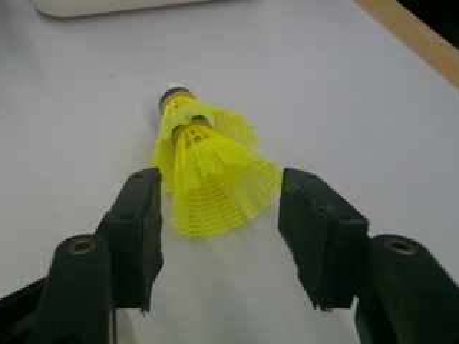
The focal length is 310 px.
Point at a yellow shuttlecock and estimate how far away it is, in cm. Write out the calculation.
Location: (221, 182)
Opposite edges: (188, 90), (236, 227)
Apparent size = sqrt((236 - 188)^2 + (227 - 90)^2) = 145 px
Actual size ≈ 9.3 cm
Distance from the camera = focal length * actual size / apparent size = 310 * 9.3 / 145 = 19.9 cm
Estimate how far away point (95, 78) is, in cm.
24.3
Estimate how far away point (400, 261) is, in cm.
6.2
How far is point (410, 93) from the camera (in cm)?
28.1
